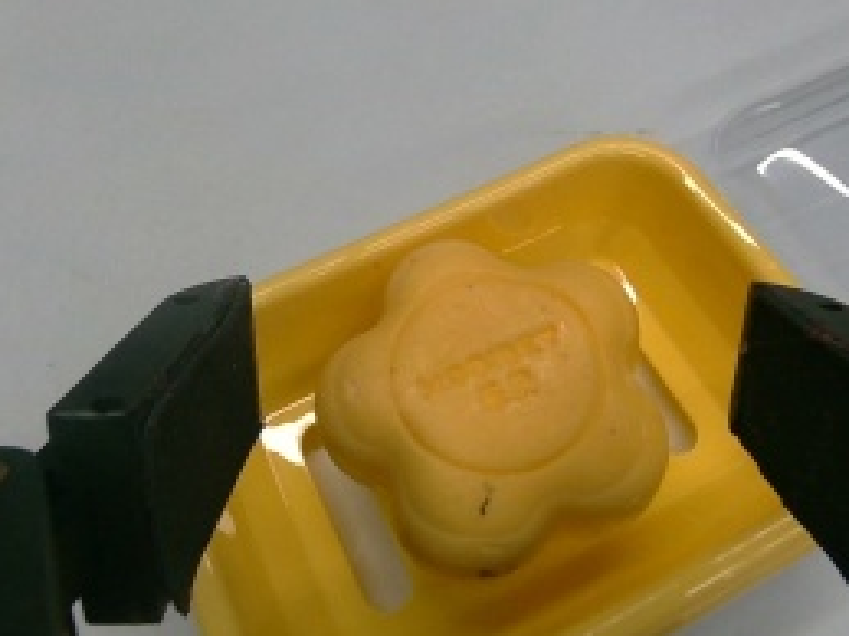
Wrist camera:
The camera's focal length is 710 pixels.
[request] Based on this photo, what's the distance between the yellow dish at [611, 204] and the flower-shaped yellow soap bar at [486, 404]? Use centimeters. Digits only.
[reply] 6.9
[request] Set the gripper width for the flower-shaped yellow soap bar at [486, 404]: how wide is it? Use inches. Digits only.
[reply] 2.4
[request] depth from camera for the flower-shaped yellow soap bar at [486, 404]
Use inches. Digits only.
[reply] 4.8
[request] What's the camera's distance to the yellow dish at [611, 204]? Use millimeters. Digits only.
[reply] 168
